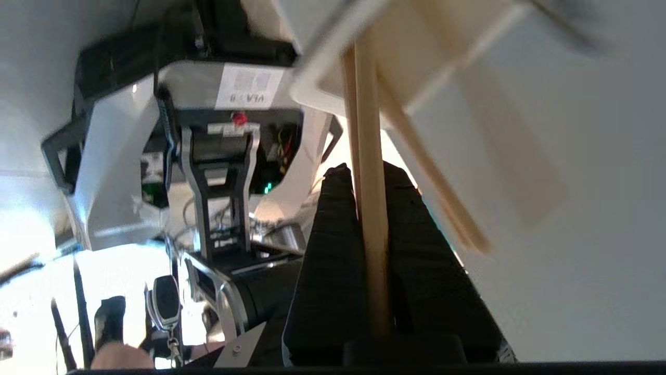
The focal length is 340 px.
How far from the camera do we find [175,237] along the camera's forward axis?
1438mm

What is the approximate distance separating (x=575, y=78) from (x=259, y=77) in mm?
484

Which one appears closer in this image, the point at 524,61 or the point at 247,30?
the point at 524,61

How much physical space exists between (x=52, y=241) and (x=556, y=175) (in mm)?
1457

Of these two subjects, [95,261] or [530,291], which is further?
[95,261]

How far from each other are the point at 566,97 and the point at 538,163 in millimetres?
31

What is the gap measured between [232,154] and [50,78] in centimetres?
38.5

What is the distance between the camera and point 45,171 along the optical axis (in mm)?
882

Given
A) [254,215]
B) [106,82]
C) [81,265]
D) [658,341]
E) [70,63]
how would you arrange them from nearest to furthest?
[658,341]
[106,82]
[70,63]
[254,215]
[81,265]

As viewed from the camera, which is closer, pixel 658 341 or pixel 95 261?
pixel 658 341

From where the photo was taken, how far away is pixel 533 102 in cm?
16.0

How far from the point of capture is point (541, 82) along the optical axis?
0.158 m

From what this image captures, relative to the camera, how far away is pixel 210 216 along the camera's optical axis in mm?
796

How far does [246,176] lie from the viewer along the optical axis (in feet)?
2.623

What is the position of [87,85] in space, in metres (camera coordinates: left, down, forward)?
(0.376, -0.164, 0.517)

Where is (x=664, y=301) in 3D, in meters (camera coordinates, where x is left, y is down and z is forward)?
(-0.132, 0.043, 0.133)

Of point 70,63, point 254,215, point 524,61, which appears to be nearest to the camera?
point 524,61

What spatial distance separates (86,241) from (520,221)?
88.4cm

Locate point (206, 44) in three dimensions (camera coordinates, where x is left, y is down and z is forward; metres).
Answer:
(0.187, -0.221, 0.502)

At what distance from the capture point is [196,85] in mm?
519

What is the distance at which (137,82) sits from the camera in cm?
48.6

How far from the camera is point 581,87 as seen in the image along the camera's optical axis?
0.147 m

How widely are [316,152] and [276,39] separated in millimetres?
296
